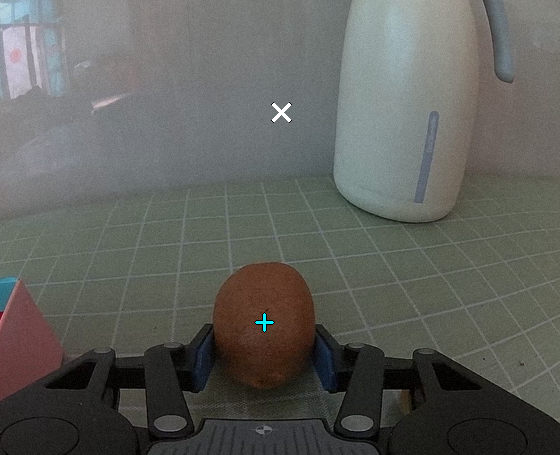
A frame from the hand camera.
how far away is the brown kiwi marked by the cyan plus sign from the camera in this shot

Roughly 11.6 centimetres.

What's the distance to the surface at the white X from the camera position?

Roughly 31.7 centimetres.

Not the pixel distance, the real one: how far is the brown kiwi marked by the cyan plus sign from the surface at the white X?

Roughly 25.4 centimetres.

